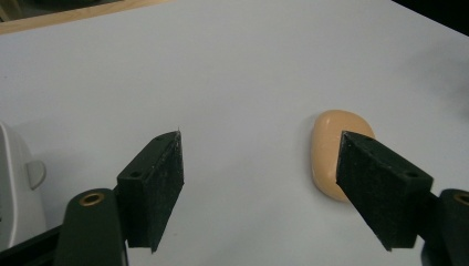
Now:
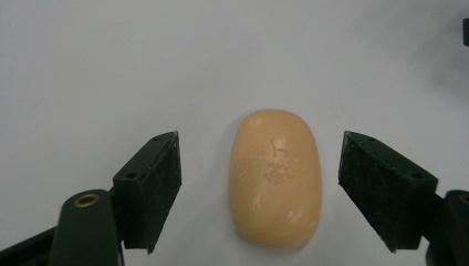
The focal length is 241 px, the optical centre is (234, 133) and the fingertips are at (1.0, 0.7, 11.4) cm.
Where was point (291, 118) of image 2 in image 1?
[354, 117]
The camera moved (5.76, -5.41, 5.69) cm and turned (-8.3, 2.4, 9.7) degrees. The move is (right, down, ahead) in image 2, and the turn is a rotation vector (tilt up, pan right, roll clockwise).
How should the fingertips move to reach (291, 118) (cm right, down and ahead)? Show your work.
In image 1: (354, 117)
Lens distortion: small
With the camera's turn undone = (354, 117) rotated by (8.3, -2.4, -9.7) degrees = (337, 63)
Shift in y = 63 - 118 = -55 px
Pixels from centre = 63 - 133 = -70 px
Depth = (focal length · move down - pixels from centre · move ahead) / shift = (241 · (-5.41) - (-70) · 5.69) / (-55) = (-1303.81 - (-398.3)) / (-55) = -905.51 / (-55) = 16.5 cm
Right of the camera = (x - centre x) · depth / focal length = (291 - 234) · 16.5 / 241 = 3.9 cm
Down from the camera = (y - centre y) · depth / focal length = (118 - 133) · 16.5 / 241 = -1.0 cm
From the fingertips = (right, down, depth) - fingertips = (3.9, -1.0, 16.5) - (1.0, 0.7, 11.4) = (2.9, -1.7, 5.1) cm
Would closing now pinch that exact spot? no
